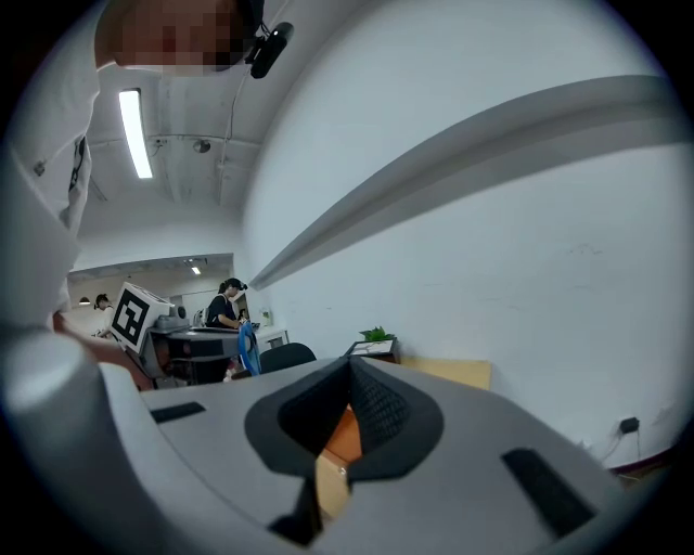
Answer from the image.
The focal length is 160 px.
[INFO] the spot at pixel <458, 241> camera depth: 50.4cm
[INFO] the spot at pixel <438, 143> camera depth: 39.7cm
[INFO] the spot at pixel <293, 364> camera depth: 105.8cm
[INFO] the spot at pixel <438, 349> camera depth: 59.1cm
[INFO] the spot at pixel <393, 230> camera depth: 69.5cm
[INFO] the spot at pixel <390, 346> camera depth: 61.4cm
